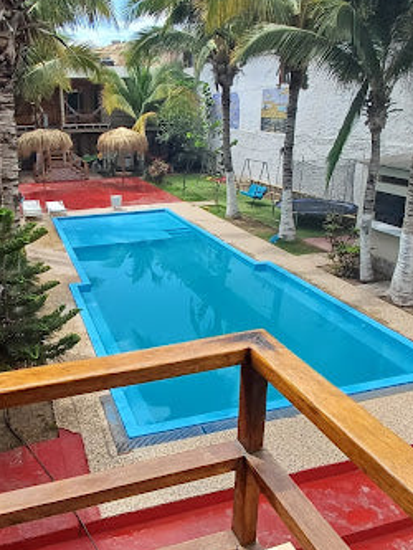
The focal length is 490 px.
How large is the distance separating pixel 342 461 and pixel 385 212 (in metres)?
8.01

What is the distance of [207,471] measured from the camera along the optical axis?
1961 millimetres

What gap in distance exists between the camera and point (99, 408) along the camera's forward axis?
21.1 feet

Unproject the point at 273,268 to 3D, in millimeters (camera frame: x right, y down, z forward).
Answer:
(1602, -162, 12733)

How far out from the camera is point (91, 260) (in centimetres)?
1401

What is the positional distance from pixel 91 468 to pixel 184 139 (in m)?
23.5

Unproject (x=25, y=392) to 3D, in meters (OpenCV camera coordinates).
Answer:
(-0.55, 0.36, 1.44)

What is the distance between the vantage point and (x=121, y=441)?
5788 mm

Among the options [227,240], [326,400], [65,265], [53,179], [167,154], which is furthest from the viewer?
[167,154]

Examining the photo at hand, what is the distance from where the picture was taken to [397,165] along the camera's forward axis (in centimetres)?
1162

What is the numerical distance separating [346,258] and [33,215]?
1009cm

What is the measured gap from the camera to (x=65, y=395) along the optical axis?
4.97 feet

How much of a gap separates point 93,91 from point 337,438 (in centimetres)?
3032

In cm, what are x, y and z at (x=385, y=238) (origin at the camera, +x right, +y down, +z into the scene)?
(406, -84, 1213)

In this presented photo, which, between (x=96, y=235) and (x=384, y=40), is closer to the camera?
(x=384, y=40)

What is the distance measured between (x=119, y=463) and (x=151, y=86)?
2350 cm

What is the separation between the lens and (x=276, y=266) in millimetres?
12745

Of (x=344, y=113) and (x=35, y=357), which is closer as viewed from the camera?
(x=35, y=357)

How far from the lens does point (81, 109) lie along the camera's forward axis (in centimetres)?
2878

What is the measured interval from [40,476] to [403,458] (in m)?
4.68

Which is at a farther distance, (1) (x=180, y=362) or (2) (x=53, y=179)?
(2) (x=53, y=179)

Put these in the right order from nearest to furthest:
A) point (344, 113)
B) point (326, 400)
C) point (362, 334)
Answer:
point (326, 400), point (362, 334), point (344, 113)

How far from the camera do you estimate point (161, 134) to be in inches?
1018
